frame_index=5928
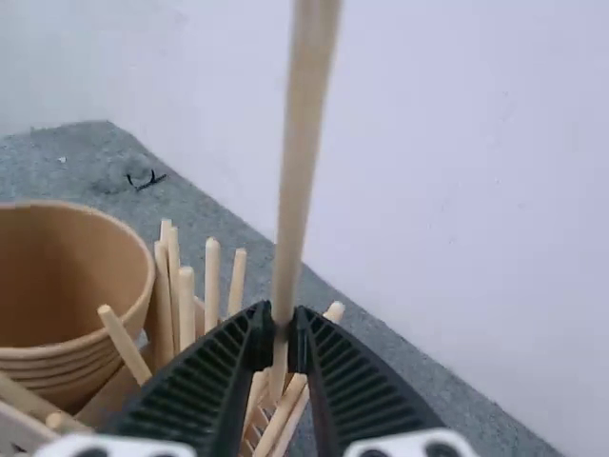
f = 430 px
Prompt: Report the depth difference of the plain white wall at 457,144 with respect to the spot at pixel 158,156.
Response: -24.8 cm

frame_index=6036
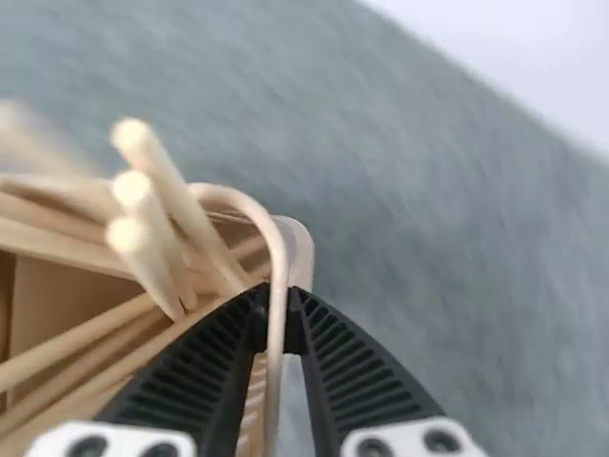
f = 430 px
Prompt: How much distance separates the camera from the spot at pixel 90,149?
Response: 27.5 cm

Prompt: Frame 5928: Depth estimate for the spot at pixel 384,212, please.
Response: 40.9 cm

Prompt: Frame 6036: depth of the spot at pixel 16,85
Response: 27.7 cm

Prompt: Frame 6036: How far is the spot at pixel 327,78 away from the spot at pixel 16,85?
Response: 20.7 cm

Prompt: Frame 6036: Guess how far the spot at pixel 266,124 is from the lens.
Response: 29.9 cm

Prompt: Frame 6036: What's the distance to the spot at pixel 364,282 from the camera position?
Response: 28.2 cm

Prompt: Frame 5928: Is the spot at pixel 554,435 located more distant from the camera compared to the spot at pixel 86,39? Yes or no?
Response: No

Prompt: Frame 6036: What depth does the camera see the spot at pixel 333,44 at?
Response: 32.2 cm

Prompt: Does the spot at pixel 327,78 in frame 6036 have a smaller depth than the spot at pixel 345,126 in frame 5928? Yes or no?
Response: Yes

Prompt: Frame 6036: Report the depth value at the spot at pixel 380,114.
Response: 31.4 cm

